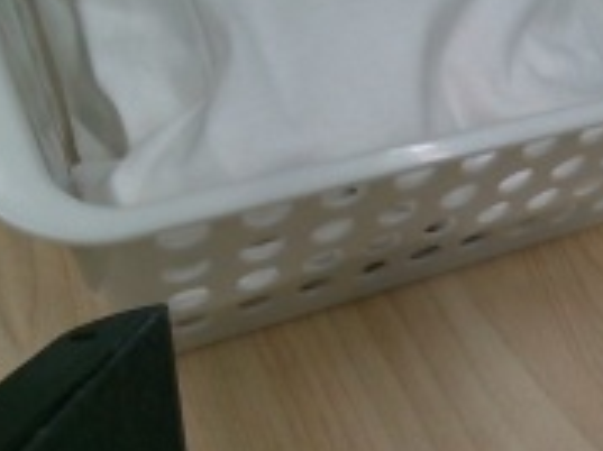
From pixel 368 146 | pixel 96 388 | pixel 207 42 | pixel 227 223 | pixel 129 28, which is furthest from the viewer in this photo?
pixel 129 28

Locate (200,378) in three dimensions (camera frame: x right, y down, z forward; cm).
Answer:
(-2.4, 3.9, 19.0)

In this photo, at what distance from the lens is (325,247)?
6.32 inches

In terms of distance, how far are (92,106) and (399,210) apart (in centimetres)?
10.0

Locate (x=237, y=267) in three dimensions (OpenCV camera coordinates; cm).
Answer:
(-1.2, 0.9, 15.2)

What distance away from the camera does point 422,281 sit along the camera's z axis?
0.686 ft

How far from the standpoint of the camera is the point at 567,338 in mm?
204

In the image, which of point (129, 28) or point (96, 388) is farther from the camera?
point (129, 28)

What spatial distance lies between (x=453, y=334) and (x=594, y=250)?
0.058 meters

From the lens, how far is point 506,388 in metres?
0.195

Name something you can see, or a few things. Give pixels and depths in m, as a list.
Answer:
- basket [547,190]: 0.174 m

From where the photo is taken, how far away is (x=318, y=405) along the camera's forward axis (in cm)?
18.9

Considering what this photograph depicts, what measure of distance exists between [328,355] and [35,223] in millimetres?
99

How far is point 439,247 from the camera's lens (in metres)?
0.188

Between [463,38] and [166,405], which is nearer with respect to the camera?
[166,405]

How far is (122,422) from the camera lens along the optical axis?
7.8cm

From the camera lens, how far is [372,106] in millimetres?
174

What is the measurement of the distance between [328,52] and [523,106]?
56 mm
